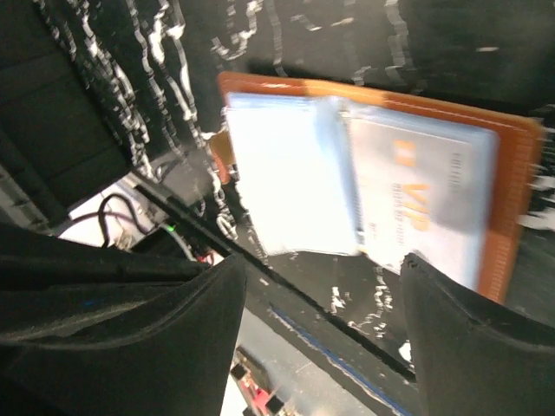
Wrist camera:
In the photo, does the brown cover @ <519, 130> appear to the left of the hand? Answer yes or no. No
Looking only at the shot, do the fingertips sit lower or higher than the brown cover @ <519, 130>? Lower
